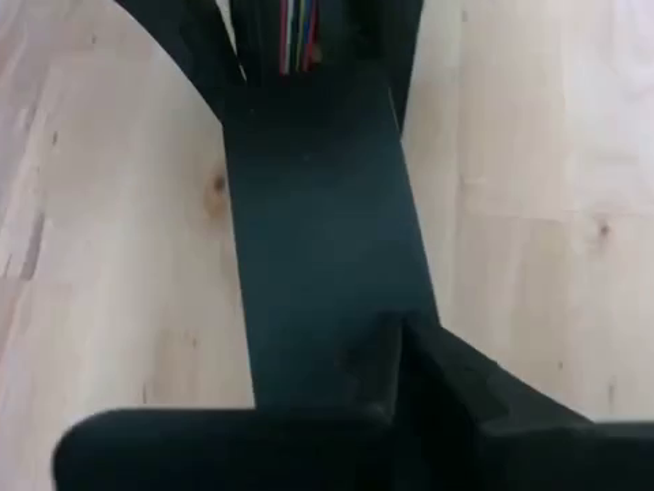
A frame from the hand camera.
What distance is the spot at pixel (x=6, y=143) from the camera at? Its depth is about 7.4 in.
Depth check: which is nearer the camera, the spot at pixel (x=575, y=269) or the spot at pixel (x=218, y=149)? Pretty sure it's the spot at pixel (x=575, y=269).
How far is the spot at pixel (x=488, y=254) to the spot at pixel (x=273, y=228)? Looks like 3.1 in.
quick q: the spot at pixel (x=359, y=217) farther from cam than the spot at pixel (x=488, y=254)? nope
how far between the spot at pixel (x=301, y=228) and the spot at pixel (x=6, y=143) About 5.9 in.
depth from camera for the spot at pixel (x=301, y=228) It's 4.3 in away.
